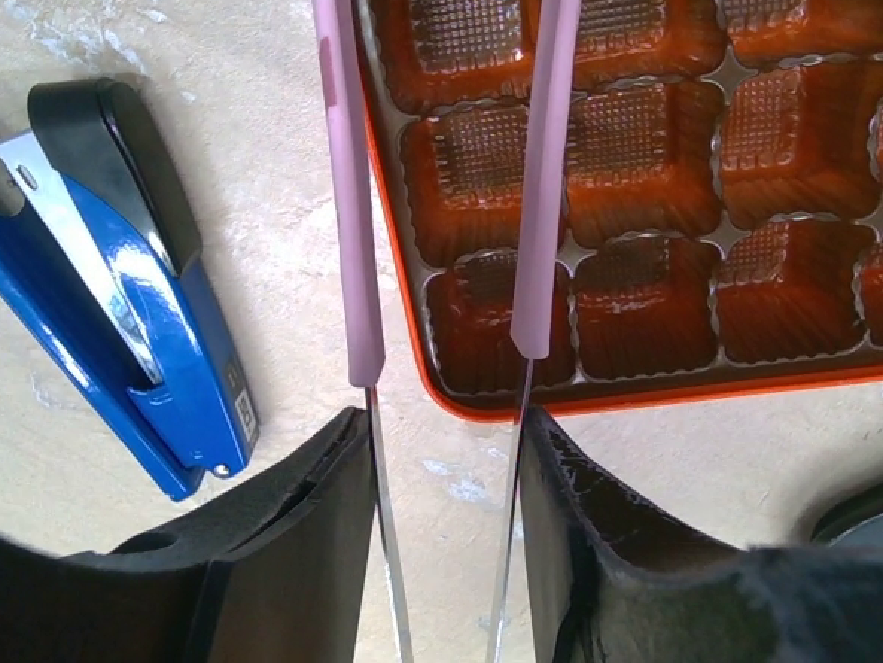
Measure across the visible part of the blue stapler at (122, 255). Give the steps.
Real span: about 6.5 cm
Edge pixels: (30, 332), (186, 202)
Apparent span = sqrt((186 - 30)^2 + (332 - 202)^2) = 203 px
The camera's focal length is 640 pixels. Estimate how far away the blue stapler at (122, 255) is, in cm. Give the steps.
Distance = focal length * real span / apparent span = 640 * 6.5 / 203 = 20.5 cm
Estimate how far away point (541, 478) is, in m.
0.103
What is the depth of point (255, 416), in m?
0.260
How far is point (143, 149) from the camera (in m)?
0.201
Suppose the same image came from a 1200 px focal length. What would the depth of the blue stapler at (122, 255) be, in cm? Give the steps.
Distance = focal length * real span / apparent span = 1200 * 6.5 / 203 = 38.4 cm
